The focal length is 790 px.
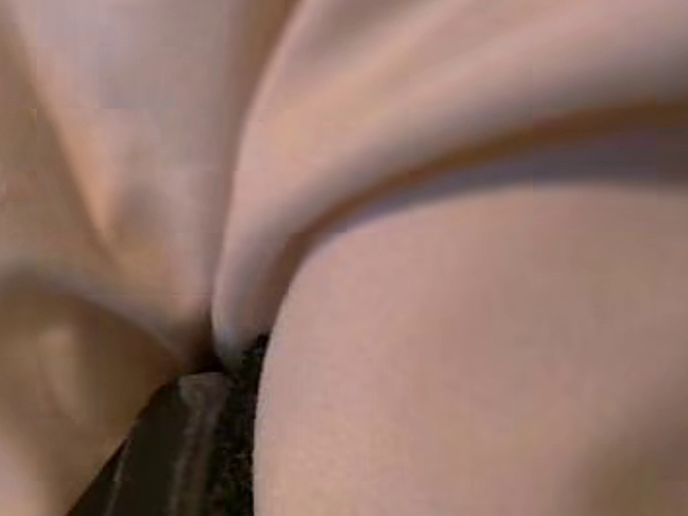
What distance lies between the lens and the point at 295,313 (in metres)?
0.070

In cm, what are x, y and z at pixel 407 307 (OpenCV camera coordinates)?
(0.5, 0.4, 6.2)

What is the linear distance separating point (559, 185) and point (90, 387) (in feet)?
0.180

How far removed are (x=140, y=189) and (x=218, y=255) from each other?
0.042 ft

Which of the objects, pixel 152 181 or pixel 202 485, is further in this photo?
pixel 152 181

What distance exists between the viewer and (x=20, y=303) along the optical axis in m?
0.079

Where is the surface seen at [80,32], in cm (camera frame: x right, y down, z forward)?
(-2.6, -2.3, 7.8)

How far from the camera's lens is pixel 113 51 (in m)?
0.082

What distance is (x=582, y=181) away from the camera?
6.4cm

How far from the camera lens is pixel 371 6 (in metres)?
0.071

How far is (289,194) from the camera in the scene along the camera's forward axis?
0.238 ft

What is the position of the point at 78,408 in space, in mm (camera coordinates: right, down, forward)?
(-29, 17, 84)

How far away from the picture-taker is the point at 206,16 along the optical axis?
0.244ft

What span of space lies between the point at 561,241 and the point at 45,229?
0.175ft

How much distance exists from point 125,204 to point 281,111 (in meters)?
0.025

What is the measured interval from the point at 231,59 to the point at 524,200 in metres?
0.031

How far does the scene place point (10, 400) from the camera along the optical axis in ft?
0.239

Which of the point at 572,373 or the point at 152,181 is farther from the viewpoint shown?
the point at 152,181

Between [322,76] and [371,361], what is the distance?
0.028 meters

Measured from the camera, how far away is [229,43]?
0.075 metres
